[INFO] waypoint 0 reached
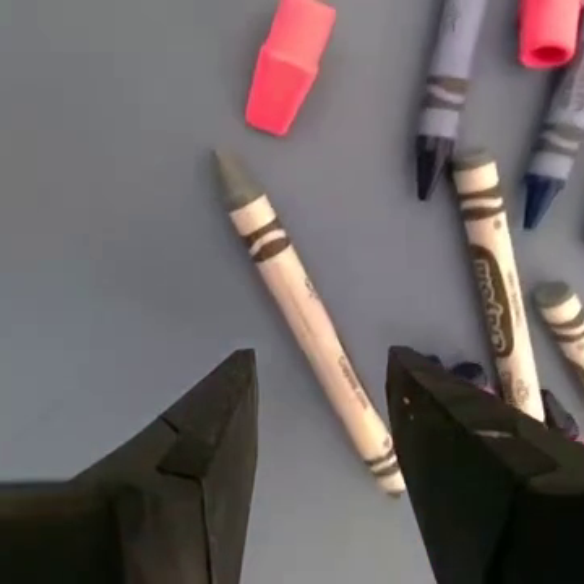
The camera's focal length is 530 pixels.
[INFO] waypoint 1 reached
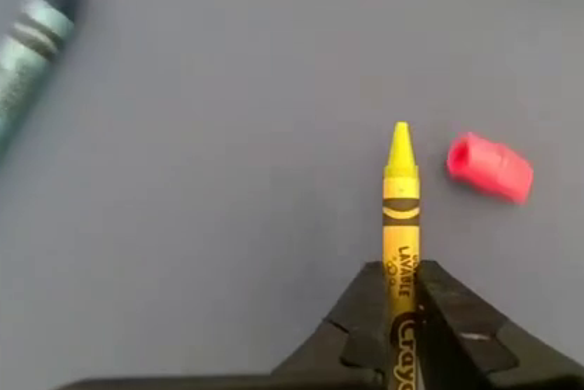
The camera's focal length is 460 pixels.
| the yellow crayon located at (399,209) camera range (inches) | 4 |
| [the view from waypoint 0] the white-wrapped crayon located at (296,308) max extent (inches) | 4 |
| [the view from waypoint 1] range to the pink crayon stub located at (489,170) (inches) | 5 |
